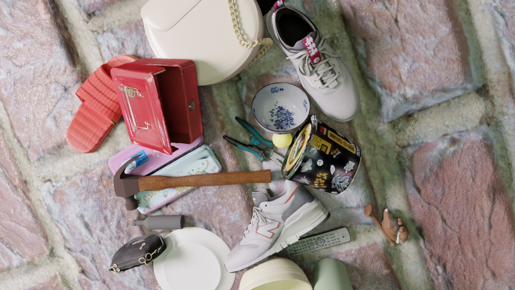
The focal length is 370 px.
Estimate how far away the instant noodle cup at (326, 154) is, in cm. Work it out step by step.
Opposite edges: (291, 143), (356, 171)
Actual size ≈ 13.5 cm
Apparent size = √((356 − 291)² + (171 − 143)²) = 71 px
Depth = focal length × actual size ÷ apparent size = 370 × 13.5 ÷ 71 = 70.4 cm
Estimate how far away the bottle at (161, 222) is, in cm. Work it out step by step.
Opposite edges: (132, 222), (184, 222)
Actual size ≈ 11.5 cm
Apparent size = 184 − 132 = 52 px
Depth = focal length × actual size ÷ apparent size = 370 × 11.5 ÷ 52 = 81.8 cm
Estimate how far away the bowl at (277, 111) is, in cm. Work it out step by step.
Opposite edges: (251, 108), (310, 108)
Actual size ≈ 11.5 cm
Apparent size = 310 − 251 = 59 px
Depth = focal length × actual size ÷ apparent size = 370 × 11.5 ÷ 59 = 72.1 cm
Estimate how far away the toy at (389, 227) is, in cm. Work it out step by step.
Opposite edges: (369, 203), (403, 243)
Actual size ≈ 10.6 cm
Apparent size = √((403 − 369)² + (243 − 203)²) = 52 px
Depth = focal length × actual size ÷ apparent size = 370 × 10.6 ÷ 52 = 75.4 cm
